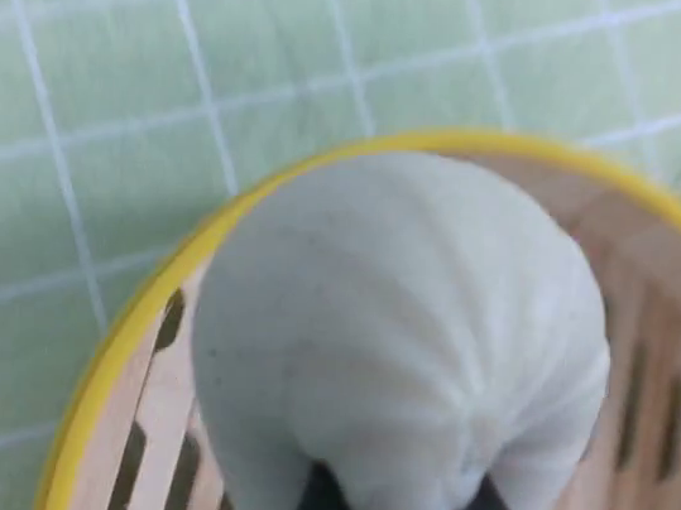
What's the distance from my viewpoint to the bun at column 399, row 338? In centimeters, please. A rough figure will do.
12 centimeters.

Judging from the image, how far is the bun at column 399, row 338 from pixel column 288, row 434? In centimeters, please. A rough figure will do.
2 centimeters.

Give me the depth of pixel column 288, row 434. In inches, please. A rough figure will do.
5 inches.

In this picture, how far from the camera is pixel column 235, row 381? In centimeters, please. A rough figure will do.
14 centimeters.

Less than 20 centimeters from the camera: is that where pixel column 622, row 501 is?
No.

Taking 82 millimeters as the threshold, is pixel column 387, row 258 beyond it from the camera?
Yes.

